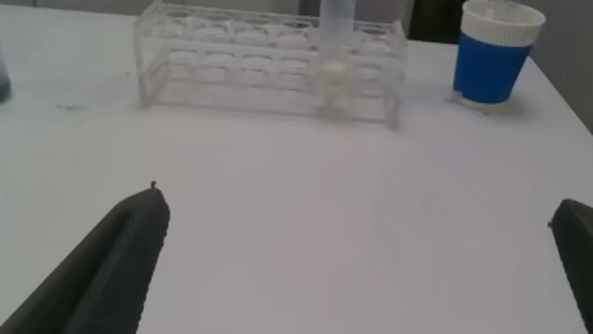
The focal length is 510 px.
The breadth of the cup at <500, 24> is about 2.5in.
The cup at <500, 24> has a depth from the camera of 17.9in.
